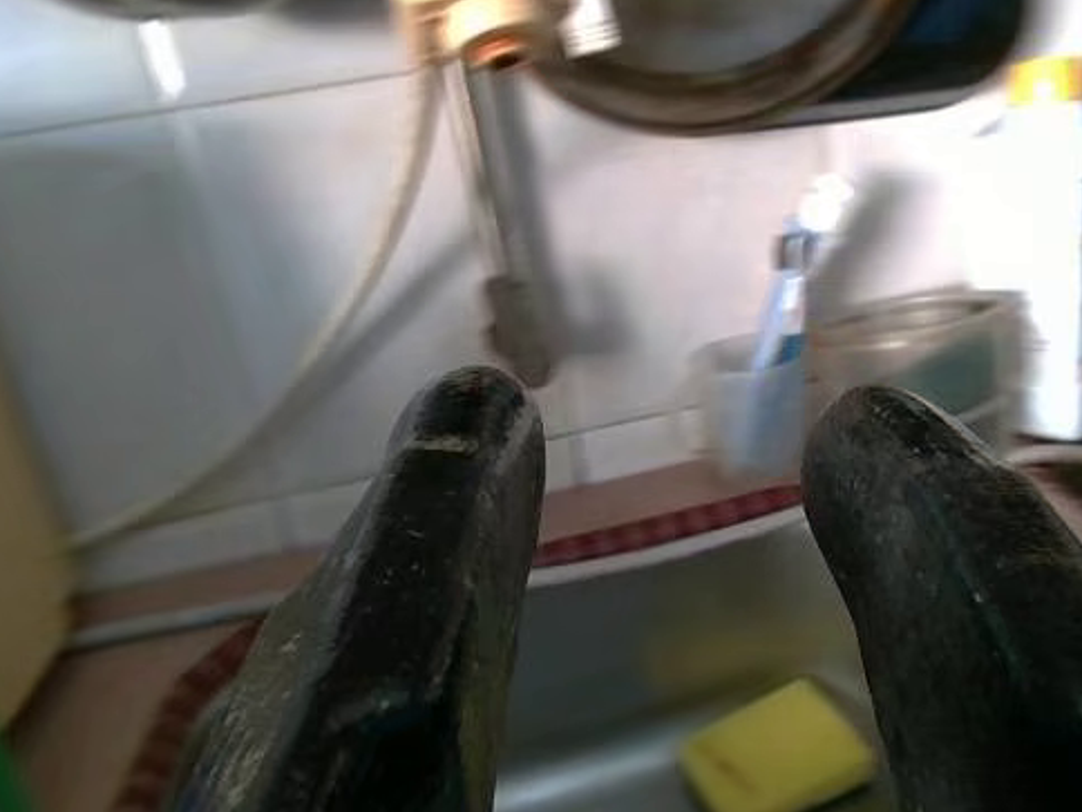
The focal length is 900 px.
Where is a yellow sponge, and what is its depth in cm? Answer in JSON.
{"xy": [785, 754], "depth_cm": 52.2}
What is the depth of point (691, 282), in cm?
57.8
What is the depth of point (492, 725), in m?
0.072
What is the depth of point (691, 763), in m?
0.529
